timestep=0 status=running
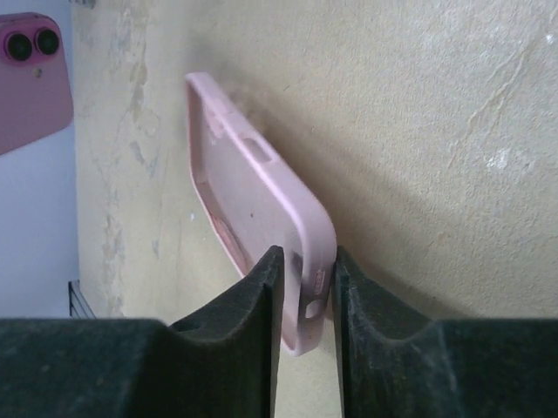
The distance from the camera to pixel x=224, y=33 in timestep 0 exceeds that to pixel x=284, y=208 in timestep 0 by 7.9 centimeters.
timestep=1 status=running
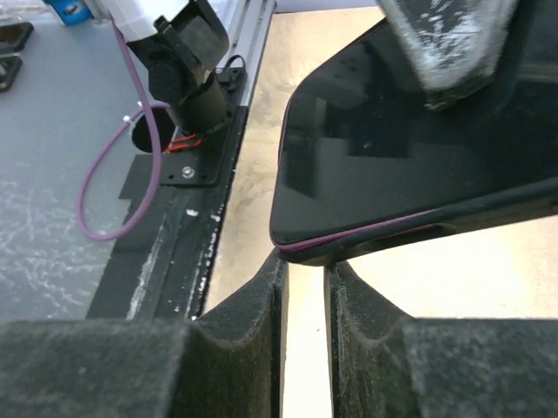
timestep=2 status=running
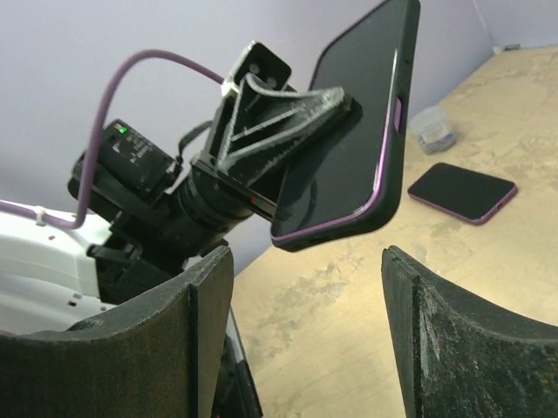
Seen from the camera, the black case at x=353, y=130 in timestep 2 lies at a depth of 17.4 centimeters.
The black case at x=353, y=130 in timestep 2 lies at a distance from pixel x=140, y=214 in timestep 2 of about 18.4 centimeters.
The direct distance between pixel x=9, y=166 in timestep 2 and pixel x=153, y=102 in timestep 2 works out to 22.9 centimeters.
